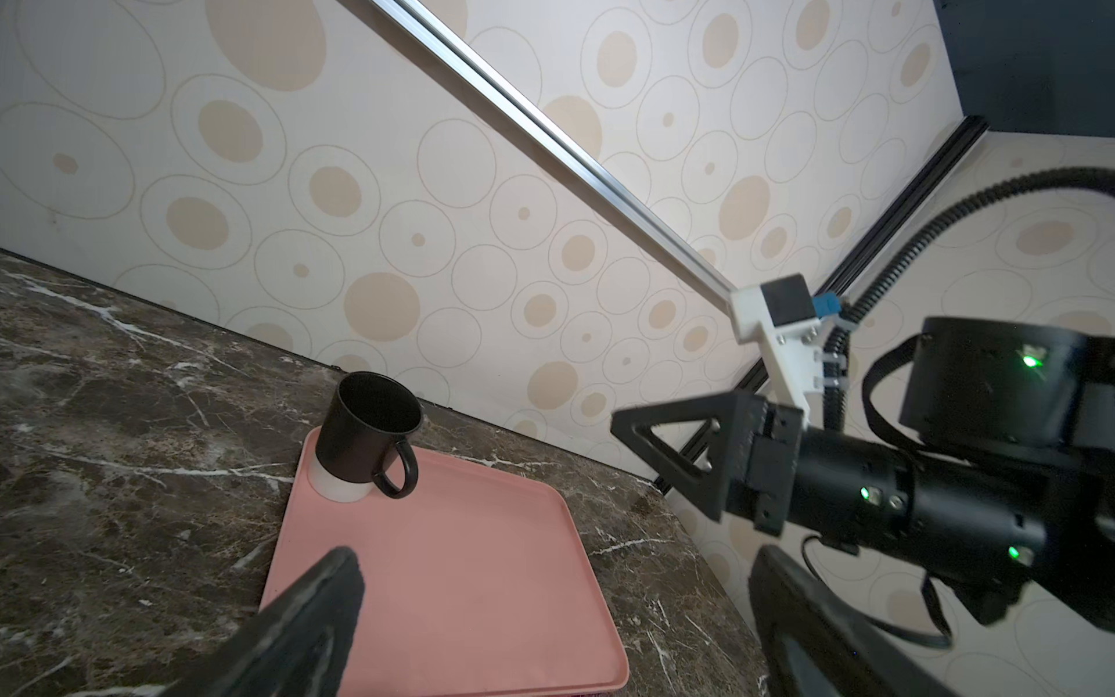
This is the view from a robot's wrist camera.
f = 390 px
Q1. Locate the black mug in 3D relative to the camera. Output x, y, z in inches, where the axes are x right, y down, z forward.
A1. [-7.6, 2.6, 17.0]

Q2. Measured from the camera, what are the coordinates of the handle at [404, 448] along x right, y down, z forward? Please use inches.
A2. [-5.7, 3.6, 15.0]

